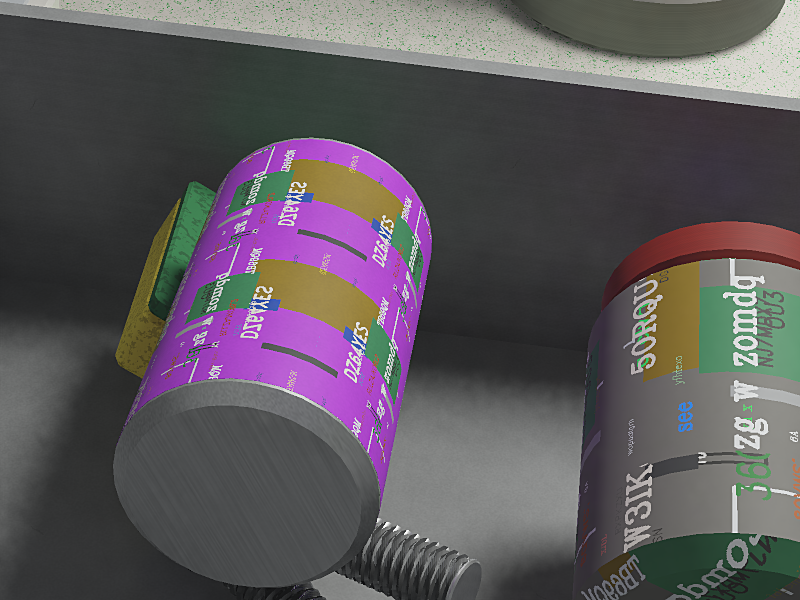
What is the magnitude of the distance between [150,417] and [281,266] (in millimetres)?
57

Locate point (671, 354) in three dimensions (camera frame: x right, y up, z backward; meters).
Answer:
(0.072, -0.015, -0.480)

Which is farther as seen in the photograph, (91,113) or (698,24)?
(698,24)

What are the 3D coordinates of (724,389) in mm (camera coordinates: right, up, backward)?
(84, -23, -466)

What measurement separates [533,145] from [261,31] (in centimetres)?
23.4

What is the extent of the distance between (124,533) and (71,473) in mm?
32

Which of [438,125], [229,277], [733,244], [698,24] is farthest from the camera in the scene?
[698,24]

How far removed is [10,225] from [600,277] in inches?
8.27

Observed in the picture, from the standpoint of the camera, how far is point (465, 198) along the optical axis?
611mm

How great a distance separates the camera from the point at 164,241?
1.869 ft

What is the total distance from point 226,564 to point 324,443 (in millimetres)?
49

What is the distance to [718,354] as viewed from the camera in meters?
0.475

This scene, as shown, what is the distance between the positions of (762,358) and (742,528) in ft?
0.182

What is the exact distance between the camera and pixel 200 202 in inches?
23.15

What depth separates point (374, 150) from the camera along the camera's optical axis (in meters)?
0.601

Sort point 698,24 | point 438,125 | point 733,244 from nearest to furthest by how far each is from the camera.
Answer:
point 733,244 → point 438,125 → point 698,24

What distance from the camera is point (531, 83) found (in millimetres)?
576

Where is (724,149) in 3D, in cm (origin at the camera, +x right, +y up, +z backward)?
(10.5, 4.9, -58.4)

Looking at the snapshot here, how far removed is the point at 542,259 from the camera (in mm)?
625

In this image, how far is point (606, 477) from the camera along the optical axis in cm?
47.1

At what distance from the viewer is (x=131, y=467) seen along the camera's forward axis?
43.4cm

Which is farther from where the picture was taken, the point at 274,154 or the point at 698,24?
the point at 698,24

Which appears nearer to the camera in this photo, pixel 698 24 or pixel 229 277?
pixel 229 277
